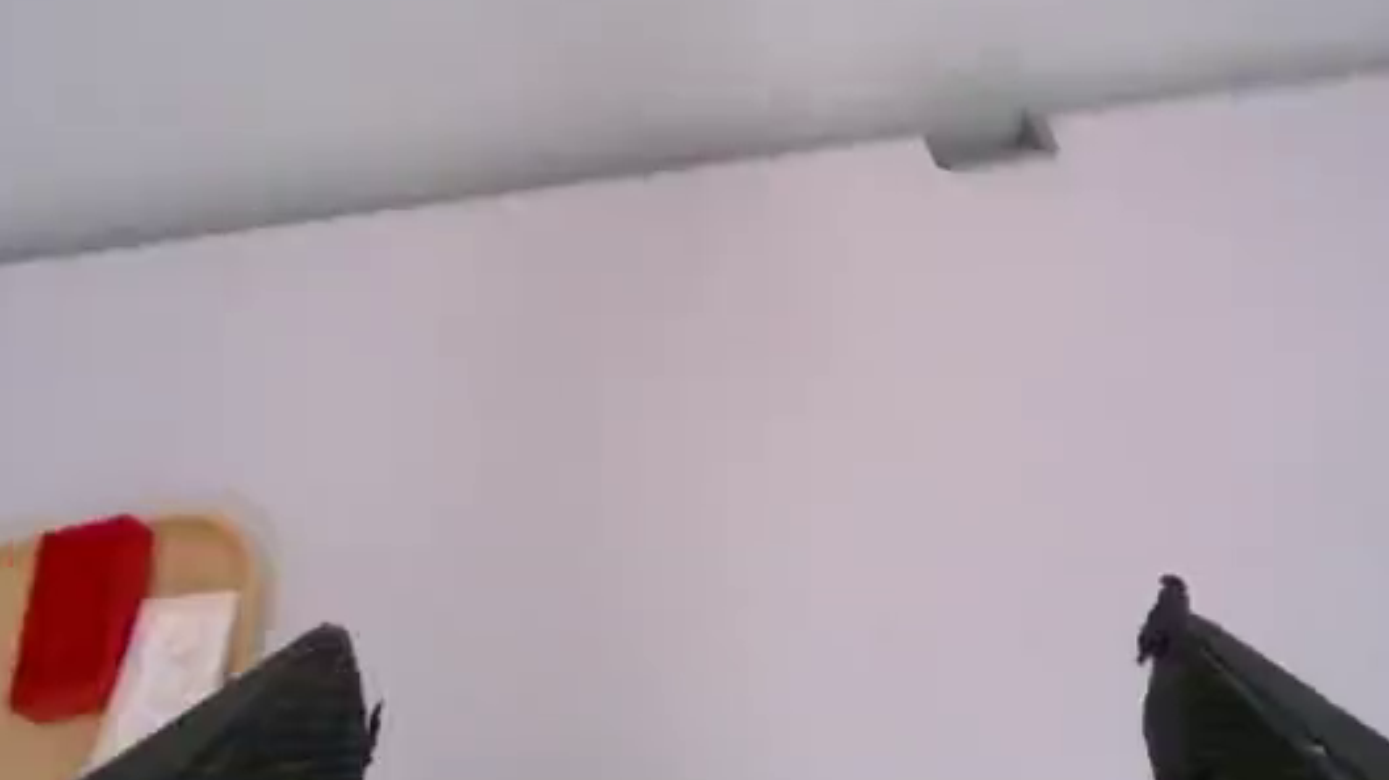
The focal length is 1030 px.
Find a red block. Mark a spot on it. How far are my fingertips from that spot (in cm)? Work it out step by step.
Where the fingertips would meet: pixel (755, 676), depth ≈ 9.5 cm
Red block: pixel (85, 618), depth ≈ 34.9 cm
Forward = object depth − fingertip depth = 34.9 − 9.5 = 25.4 cm
Right of the fingertips ≈ -22.9 cm
Down from the fingertips ≈ 7.4 cm
Straight-line distance = √(forward² + right² + down²) = √(25.4² + (-22.9)² + 7.4²) = 35.0 cm
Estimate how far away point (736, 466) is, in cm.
41.6
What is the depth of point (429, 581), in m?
0.384
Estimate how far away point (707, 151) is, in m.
0.550
